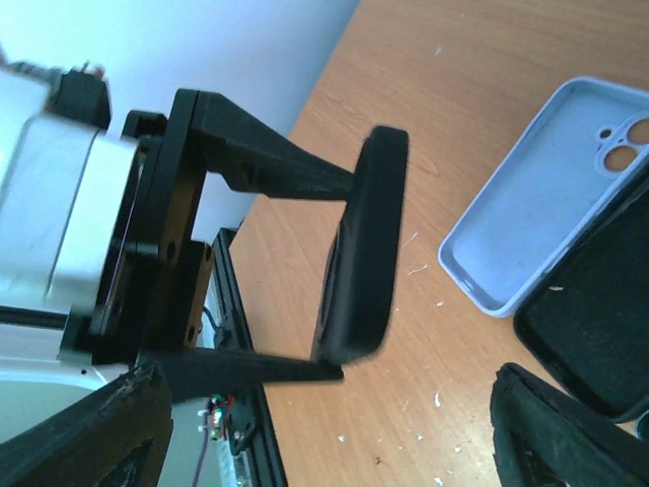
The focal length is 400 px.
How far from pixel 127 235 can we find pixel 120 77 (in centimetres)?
53.3

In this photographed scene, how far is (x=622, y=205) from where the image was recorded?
8.31 inches

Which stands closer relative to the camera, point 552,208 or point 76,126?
point 76,126

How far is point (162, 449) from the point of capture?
0.096 meters

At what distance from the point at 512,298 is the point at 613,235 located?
6.3cm

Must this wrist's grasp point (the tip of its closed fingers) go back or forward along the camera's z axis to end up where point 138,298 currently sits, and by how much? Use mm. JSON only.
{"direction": "forward", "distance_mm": 54}

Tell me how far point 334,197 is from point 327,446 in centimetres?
27.7

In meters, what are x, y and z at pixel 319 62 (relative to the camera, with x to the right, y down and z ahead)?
(-0.007, -0.293, 0.648)

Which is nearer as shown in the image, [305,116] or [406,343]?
[406,343]

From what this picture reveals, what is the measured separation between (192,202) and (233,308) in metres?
0.462

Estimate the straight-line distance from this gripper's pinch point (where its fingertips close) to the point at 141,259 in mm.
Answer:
92

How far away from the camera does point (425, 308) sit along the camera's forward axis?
1.026ft

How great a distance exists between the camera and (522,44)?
30.0cm

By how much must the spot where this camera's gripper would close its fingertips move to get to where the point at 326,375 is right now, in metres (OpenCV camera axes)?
(-0.001, 0.020, 0.060)

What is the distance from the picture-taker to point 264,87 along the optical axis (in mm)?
643

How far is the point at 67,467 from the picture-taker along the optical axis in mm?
71

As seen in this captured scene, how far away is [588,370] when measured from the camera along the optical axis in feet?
0.678

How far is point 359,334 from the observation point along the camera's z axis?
10.6cm

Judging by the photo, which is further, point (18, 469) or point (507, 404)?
point (507, 404)

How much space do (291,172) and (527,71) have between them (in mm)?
225

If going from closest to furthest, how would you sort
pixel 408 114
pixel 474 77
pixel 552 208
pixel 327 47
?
pixel 552 208, pixel 474 77, pixel 408 114, pixel 327 47

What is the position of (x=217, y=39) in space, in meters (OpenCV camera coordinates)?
(-0.157, -0.299, 0.582)

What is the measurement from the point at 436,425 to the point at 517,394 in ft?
0.717

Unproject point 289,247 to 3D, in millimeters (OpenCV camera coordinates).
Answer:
(-45, 7, 524)

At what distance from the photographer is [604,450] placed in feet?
0.221

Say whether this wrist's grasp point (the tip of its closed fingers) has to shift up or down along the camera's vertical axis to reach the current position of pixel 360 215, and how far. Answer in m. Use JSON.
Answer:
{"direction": "up", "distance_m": 0.040}

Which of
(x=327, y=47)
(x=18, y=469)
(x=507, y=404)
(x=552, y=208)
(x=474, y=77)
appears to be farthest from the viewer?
(x=327, y=47)
